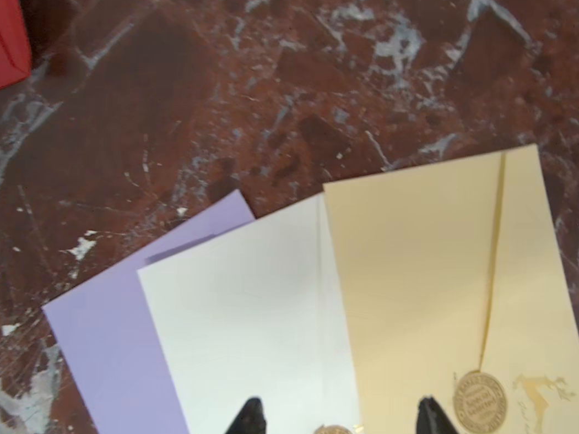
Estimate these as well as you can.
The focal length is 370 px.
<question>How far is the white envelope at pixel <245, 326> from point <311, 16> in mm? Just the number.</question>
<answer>155</answer>
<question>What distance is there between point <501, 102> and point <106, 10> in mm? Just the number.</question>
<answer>217</answer>
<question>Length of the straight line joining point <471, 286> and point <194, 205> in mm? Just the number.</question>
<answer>144</answer>
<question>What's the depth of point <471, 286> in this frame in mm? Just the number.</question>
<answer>174</answer>
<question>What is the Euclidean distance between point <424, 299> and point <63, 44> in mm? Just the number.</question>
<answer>227</answer>
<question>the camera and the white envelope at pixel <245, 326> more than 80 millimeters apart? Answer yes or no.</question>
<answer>yes</answer>
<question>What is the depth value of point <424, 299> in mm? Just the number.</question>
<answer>177</answer>
